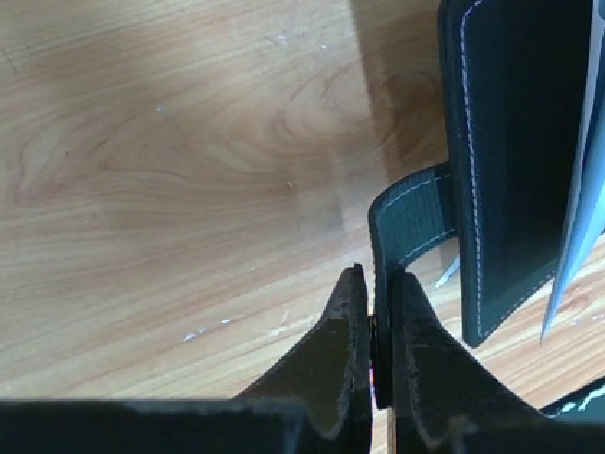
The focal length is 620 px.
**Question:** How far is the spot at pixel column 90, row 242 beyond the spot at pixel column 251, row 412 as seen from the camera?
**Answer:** 10.9 cm.

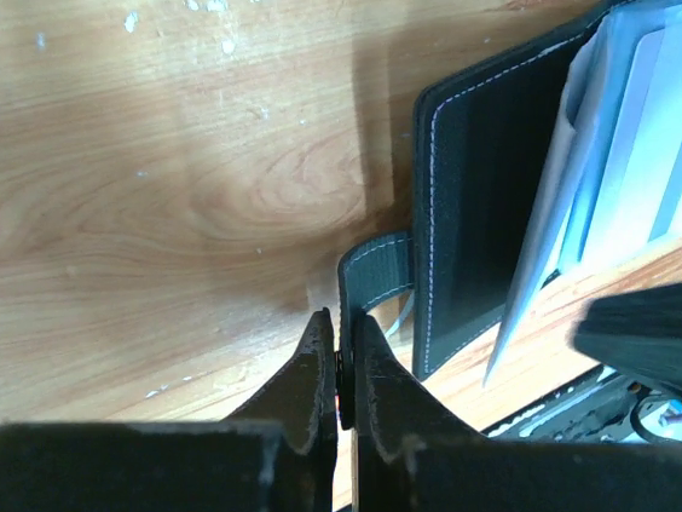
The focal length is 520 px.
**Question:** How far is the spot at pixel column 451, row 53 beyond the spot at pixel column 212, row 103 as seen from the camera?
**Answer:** 2.2 cm.

